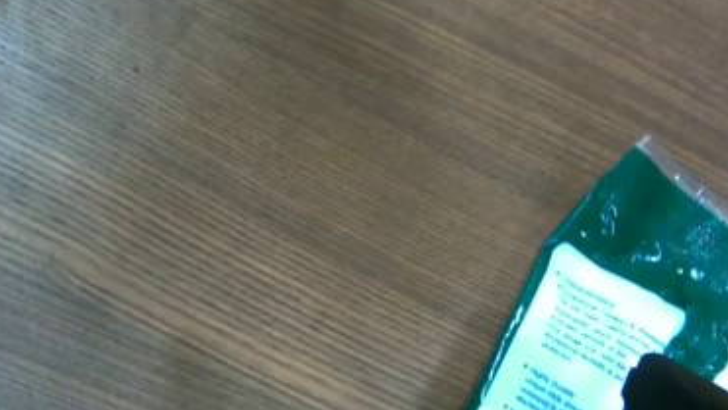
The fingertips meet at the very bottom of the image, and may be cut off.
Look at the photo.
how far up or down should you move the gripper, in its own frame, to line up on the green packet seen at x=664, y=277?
0.063 metres down.
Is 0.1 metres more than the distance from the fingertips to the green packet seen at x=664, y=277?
No.
